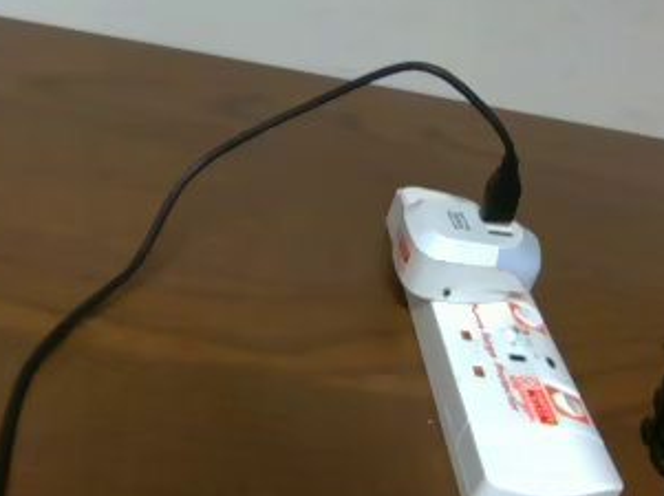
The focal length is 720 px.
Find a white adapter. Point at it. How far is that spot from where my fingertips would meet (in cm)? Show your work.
Where the fingertips would meet: at (279, 432), depth ≈ 9.5 cm
White adapter: at (534, 468), depth ≈ 27.4 cm
Ahead = object depth − fingertip depth = 27.4 − 9.5 = 17.9 cm
Right of the fingertips ≈ 9.8 cm
Down from the fingertips ≈ 8.0 cm
Straight-line distance = √(ahead² + right² + down²) = √(17.9² + 9.8² + 8.0²) = 21.9 cm
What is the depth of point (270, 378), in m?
0.318
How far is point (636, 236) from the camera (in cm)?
48.7
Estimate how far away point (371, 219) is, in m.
0.442
